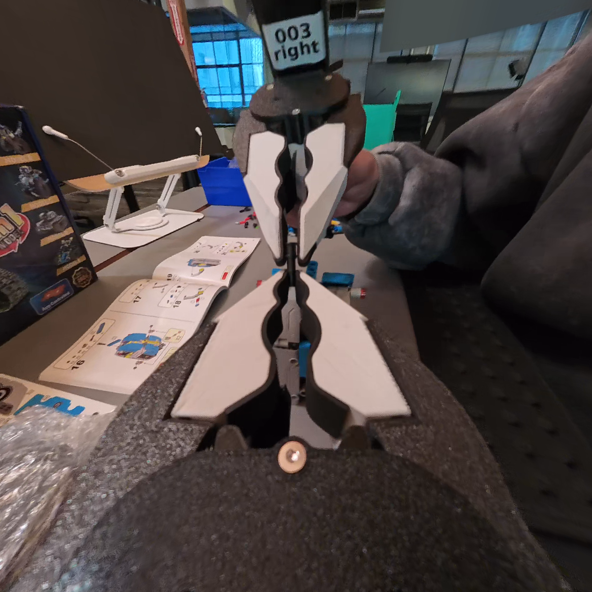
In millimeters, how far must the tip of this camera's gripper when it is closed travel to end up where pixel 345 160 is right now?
73

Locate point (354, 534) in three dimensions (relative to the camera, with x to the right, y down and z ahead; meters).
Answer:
(0.010, 0.040, 0.042)

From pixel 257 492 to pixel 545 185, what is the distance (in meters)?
0.330

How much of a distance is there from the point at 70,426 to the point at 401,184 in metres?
0.349

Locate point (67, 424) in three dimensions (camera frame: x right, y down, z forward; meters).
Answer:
(-0.171, 0.096, 0.186)

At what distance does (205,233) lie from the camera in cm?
55.3

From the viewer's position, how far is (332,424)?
73 millimetres

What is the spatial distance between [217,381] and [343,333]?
4.5 cm

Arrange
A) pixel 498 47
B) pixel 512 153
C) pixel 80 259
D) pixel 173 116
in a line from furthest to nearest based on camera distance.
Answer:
pixel 498 47, pixel 173 116, pixel 80 259, pixel 512 153

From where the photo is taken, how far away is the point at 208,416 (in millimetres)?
63

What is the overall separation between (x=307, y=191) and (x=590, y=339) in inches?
9.66

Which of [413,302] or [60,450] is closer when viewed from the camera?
[60,450]

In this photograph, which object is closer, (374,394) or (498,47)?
(374,394)

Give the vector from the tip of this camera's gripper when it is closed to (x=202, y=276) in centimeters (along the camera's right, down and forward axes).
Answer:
(-14.5, -1.6, 23.3)

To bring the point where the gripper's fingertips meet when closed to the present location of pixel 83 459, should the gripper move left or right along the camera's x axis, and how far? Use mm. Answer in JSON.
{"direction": "left", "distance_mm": 129}

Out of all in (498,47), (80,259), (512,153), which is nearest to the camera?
(512,153)

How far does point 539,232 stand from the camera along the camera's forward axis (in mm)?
213

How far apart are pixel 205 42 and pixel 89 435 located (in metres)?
7.291

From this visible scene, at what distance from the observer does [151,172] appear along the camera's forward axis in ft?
1.511

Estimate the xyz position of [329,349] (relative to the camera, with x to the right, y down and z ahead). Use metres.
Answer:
(0.011, 0.018, 0.083)

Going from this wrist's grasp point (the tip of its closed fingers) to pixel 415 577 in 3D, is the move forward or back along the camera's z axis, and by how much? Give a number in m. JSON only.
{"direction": "back", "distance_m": 0.115}

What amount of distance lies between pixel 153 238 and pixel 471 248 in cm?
56.5

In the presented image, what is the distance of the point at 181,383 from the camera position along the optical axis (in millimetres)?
71

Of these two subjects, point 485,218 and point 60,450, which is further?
point 485,218

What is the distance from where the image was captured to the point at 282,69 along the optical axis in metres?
0.188

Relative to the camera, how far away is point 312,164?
0.509ft

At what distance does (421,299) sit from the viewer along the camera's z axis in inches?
12.69
